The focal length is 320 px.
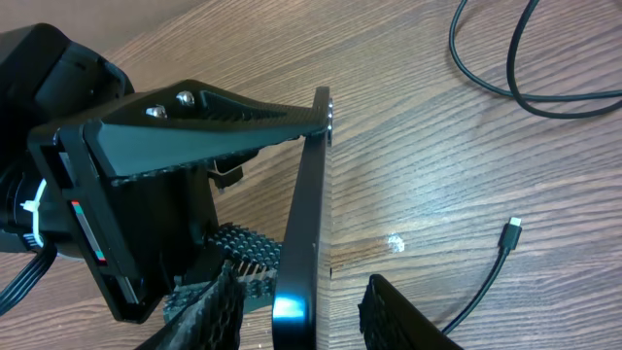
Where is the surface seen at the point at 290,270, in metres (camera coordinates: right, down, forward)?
(-0.004, 0.020, 0.064)

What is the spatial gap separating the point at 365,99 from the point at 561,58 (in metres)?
0.179

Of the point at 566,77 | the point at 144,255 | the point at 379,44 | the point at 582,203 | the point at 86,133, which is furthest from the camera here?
the point at 379,44

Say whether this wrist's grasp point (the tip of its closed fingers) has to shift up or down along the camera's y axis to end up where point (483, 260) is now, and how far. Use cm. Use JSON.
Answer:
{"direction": "down", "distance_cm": 3.8}

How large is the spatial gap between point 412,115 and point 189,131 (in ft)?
0.847

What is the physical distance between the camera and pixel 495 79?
0.982ft

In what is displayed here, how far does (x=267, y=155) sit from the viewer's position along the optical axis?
1.177 feet

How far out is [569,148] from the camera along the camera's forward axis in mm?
265

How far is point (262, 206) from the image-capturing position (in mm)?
345

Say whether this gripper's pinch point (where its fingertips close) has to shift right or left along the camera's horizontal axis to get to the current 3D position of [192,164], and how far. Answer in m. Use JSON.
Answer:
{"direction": "left", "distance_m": 0.042}

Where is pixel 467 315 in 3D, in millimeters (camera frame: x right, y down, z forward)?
(132, 117, 258)

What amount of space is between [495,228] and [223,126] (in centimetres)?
25.4

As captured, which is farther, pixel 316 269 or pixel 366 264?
pixel 366 264

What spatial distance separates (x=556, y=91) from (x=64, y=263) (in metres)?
0.594

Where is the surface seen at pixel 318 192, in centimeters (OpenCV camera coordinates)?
(0.3, 0.5, 8.6)

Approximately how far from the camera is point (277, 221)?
13.18 inches

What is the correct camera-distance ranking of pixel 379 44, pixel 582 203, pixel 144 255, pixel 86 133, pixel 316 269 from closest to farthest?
1. pixel 316 269
2. pixel 86 133
3. pixel 144 255
4. pixel 582 203
5. pixel 379 44

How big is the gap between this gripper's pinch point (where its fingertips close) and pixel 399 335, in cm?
3.6

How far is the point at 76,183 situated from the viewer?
0.115 meters

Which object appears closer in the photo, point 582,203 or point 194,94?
point 194,94

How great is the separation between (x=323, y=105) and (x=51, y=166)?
109 millimetres

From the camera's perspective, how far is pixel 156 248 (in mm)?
145

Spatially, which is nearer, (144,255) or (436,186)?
(144,255)

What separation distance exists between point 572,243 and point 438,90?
0.172 m

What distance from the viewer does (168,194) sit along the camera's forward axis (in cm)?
15.4

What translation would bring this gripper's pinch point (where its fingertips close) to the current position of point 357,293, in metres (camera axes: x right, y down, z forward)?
(0.045, 0.075, 0.196)

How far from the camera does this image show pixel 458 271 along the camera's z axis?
26.9 cm
